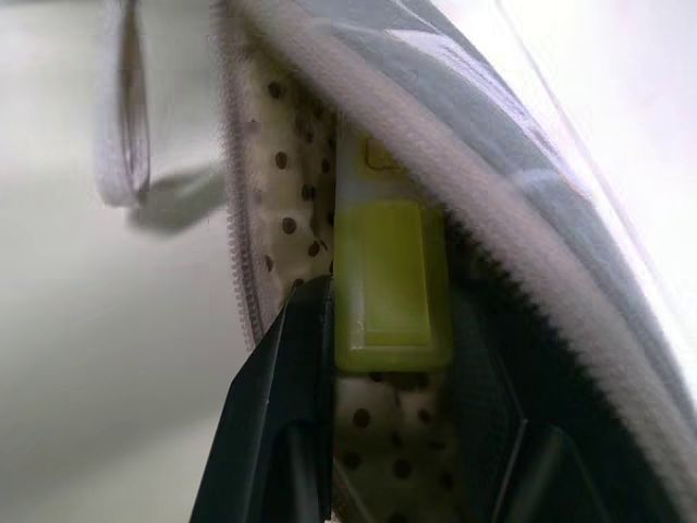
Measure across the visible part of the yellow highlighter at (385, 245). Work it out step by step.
True size ~ 2.2 cm
Opposite edges: (335, 247), (444, 244)
Apparent size = sqrt((444 - 335)**2 + (247 - 244)**2) = 109 px
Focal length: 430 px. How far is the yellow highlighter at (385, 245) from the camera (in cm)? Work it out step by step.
Distance = focal length * true size / apparent size = 430 * 2.2 / 109 = 8.7 cm
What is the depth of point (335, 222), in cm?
9.2
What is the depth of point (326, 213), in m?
0.102
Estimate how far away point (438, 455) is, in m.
0.082
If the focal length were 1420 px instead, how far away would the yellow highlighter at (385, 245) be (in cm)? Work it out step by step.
Distance = focal length * true size / apparent size = 1420 * 2.2 / 109 = 28.7 cm
